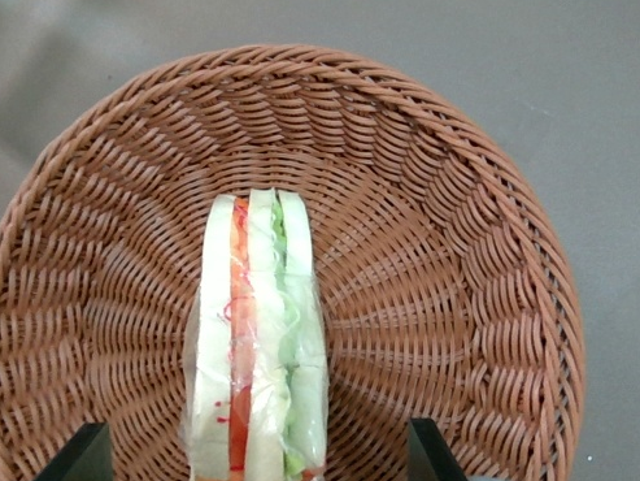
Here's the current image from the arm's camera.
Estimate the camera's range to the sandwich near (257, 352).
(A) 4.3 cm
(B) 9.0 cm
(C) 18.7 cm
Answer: (C) 18.7 cm
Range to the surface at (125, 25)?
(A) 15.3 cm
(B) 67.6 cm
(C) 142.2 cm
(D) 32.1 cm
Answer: (D) 32.1 cm
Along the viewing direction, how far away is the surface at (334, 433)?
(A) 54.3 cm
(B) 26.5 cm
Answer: (B) 26.5 cm
